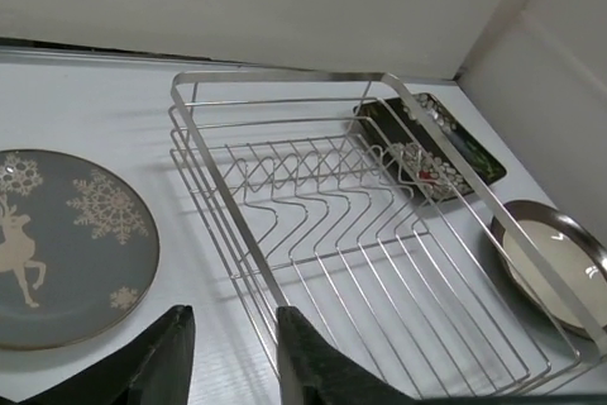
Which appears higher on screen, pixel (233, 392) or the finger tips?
the finger tips
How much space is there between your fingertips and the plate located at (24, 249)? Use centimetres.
34.3 centimeters
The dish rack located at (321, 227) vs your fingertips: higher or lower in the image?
higher
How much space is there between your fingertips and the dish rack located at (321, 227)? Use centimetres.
44.0 centimeters
